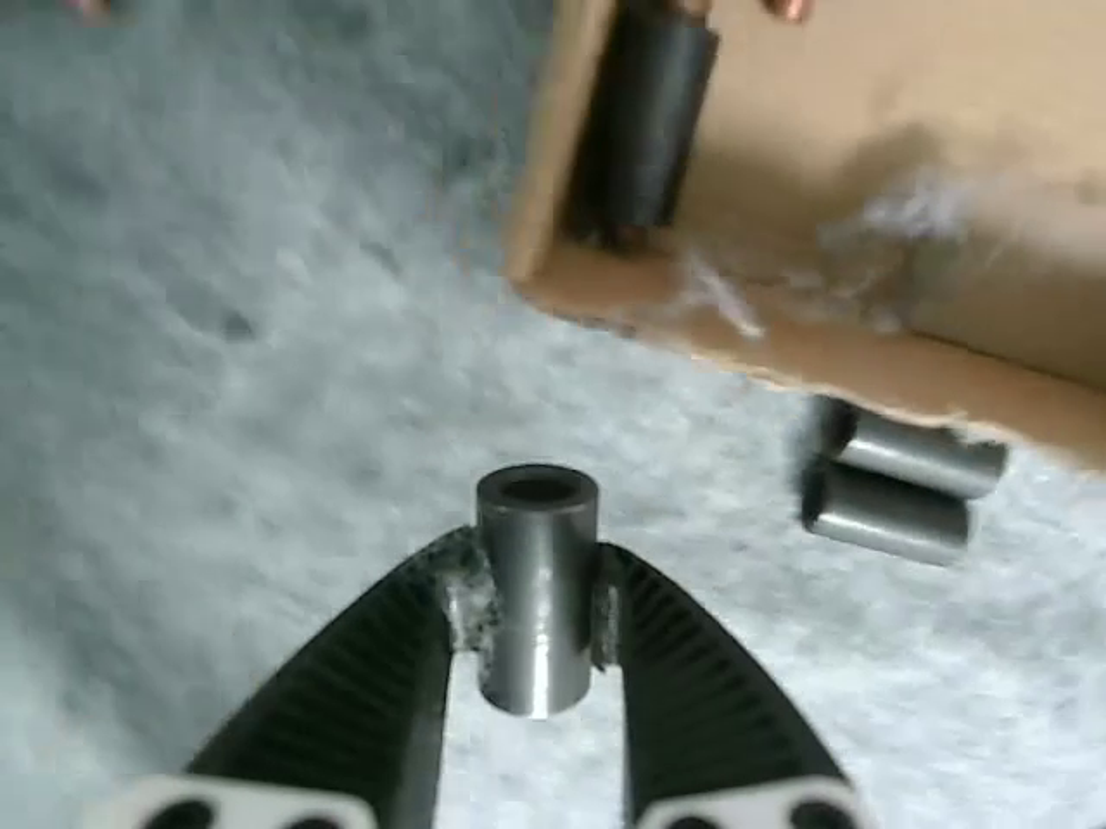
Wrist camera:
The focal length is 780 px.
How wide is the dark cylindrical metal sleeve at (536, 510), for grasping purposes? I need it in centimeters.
Around 1.5 centimeters, I'd say.
